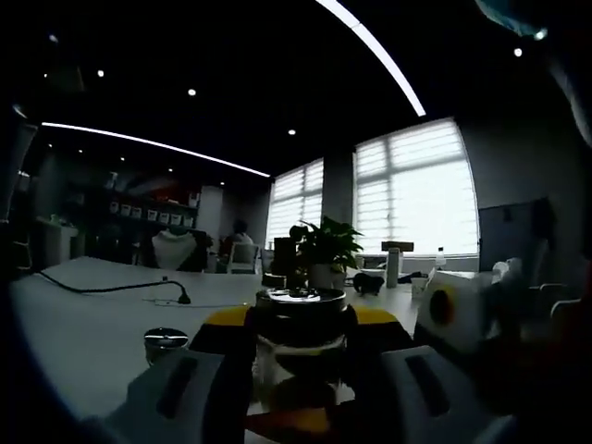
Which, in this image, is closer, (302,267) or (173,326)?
(173,326)

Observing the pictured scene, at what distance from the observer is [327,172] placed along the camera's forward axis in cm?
325.8

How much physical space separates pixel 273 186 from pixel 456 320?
183.25 inches

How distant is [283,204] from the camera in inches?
162.41

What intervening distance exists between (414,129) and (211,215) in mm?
4924

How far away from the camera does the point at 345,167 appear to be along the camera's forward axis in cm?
298.4

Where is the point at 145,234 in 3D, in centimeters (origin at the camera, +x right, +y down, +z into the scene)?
(-98.0, 8.3, 92.0)

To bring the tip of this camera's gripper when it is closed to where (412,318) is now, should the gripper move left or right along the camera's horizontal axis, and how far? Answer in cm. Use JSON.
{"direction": "right", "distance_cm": 30.4}

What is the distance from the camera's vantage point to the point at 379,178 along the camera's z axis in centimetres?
253.0

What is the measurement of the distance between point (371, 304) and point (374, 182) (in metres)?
2.291

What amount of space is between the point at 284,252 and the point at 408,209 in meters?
1.837

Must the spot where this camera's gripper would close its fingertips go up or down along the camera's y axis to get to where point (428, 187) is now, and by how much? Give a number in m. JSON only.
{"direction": "up", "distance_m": 0.460}

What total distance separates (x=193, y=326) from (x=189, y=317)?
5.2 cm

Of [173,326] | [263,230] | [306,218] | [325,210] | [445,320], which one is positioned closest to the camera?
[445,320]

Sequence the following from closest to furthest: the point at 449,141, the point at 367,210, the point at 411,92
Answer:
the point at 411,92 → the point at 449,141 → the point at 367,210

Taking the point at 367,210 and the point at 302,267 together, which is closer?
the point at 302,267

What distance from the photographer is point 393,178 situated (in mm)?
2362

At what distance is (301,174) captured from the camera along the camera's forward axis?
12.756 feet

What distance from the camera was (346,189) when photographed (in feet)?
9.490

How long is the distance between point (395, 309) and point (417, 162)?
2.230 metres

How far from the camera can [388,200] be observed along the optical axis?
7.801ft

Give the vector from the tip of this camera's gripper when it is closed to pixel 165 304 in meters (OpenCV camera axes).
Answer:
(-0.347, 0.162, 0.245)

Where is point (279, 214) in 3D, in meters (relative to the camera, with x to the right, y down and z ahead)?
(-0.491, -0.152, 4.151)

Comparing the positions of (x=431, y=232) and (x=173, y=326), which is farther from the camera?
(x=431, y=232)

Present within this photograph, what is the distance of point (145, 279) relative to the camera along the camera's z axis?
0.533m

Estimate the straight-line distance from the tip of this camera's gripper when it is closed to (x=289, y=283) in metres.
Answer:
0.845

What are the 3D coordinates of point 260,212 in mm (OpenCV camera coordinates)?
(-1043, -221, 4715)
